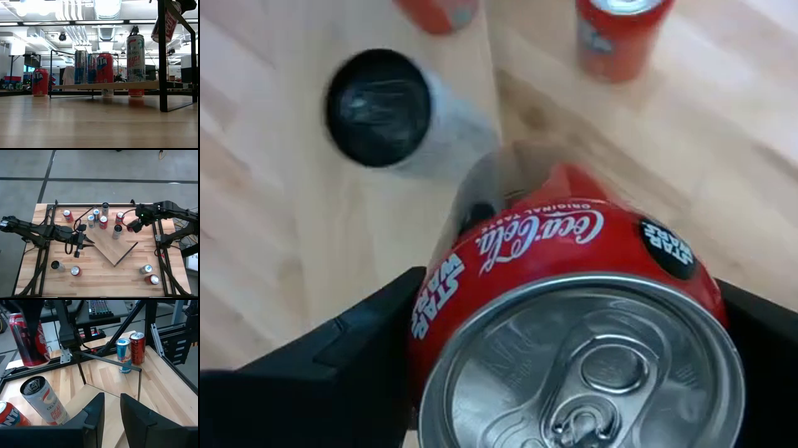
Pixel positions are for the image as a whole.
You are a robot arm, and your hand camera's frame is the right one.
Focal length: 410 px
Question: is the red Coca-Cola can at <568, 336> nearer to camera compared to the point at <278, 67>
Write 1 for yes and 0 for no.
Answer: 1

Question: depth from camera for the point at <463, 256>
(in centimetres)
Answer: 7.4 cm

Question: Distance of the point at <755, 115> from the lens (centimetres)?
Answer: 33.0 cm

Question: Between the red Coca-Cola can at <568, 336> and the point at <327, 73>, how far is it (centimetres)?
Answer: 37.2 cm

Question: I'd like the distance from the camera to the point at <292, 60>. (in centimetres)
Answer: 37.2 cm

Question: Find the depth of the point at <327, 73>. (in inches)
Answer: 14.4 in

